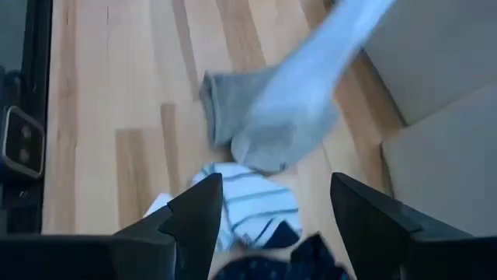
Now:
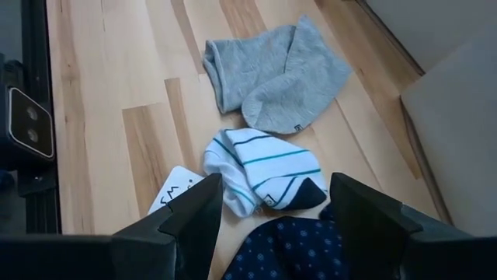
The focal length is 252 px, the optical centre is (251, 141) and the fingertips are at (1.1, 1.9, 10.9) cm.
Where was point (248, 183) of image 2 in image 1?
[228, 220]
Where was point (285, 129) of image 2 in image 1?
[270, 166]
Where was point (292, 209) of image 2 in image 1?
[268, 248]
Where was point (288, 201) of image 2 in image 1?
[264, 241]
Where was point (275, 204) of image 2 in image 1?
[251, 242]
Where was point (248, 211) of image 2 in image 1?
[224, 247]
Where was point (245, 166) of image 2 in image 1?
[227, 203]
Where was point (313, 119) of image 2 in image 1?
[298, 158]
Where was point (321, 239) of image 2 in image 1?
out of view
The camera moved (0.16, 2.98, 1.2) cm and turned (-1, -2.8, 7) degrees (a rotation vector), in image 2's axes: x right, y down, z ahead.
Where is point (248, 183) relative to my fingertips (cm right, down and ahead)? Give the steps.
Match in image 1: (228, 220)
Lens distortion: small
Without the rotation = (228, 220) rotated by (1, 2.8, -7) degrees = (250, 216)
Disparity in y = 216 - 183 = 33 px
Pixels from centre = 216 - 141 = 75 px
Depth = (focal length · move down - pixels from centre · move ahead) / disparity = (252 · 2.98 - 75 · 1.2) / 33 = (750.96 - 90) / 33 = 660.96 / 33 = 20.0 cm
Right of the camera = (x - centre x) · depth / focal length = (248 - 251) · 20.0 / 252 = -0.2 cm
Down from the camera = (y - centre y) · depth / focal length = (183 - 141) · 20.0 / 252 = 3.3 cm
From the fingertips = (right, down, depth) - fingertips = (-0.2, 3.3, 20.0) - (1.1, 1.9, 10.9) = (-1.3, 1.4, 9.1) cm
Would closing now pinch that exact spot? no
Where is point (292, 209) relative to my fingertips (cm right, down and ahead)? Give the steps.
Match in image 1: (268, 248)
Lens distortion: small
Without the rotation = (268, 248) rotated by (1, 2.8, -7) degrees = (293, 240)
Disparity in y = 240 - 209 = 31 px
Pixels from centre = 240 - 141 = 99 px
Depth = (focal length · move down - pixels from centre · move ahead) / disparity = (252 · 2.98 - 99 · 1.2) / 31 = (750.96 - 118.8) / 31 = 632.16 / 31 = 20.4 cm
Right of the camera = (x - centre x) · depth / focal length = (292 - 251) · 20.4 / 252 = 3.3 cm
Down from the camera = (y - centre y) · depth / focal length = (209 - 141) · 20.4 / 252 = 5.5 cm
From the fingertips = (right, down, depth) - fingertips = (3.3, 5.5, 20.4) - (1.1, 1.9, 10.9) = (2.2, 3.6, 9.5) cm
Would closing now pinch that exact spot? no
